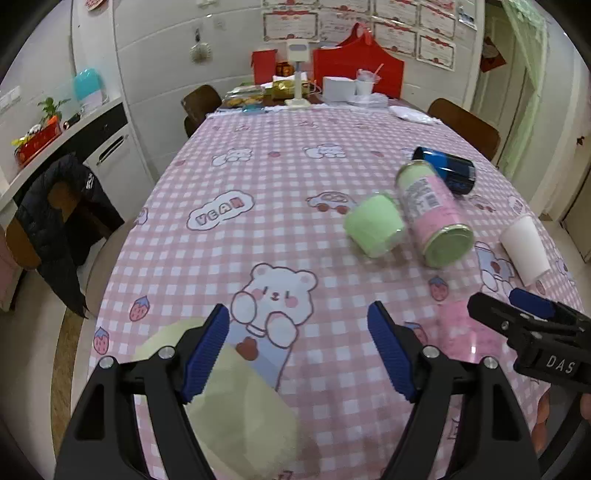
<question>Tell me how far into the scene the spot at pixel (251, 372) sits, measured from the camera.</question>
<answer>12.8 cm</answer>
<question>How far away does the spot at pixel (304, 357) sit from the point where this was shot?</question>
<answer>17.4 cm</answer>
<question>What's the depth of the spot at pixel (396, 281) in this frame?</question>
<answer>22.1 cm</answer>
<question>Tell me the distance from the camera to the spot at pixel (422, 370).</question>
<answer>6.5 cm</answer>
